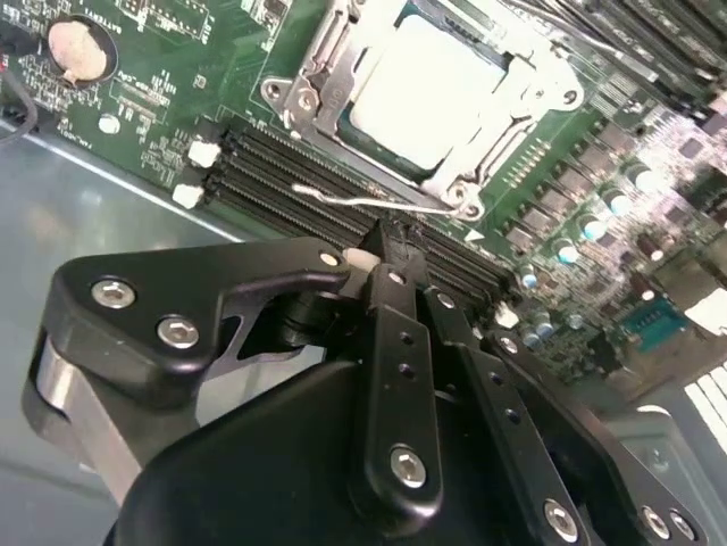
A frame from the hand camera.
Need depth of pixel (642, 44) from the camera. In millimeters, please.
Estimated at 151 millimeters.
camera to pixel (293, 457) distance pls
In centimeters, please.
Close to 6.4 centimeters.
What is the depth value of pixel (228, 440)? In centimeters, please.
6.1 centimeters, roughly.
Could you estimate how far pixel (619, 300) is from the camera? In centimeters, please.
Close to 21.6 centimeters.
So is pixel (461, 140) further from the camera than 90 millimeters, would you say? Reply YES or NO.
YES
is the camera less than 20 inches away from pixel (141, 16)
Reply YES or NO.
YES
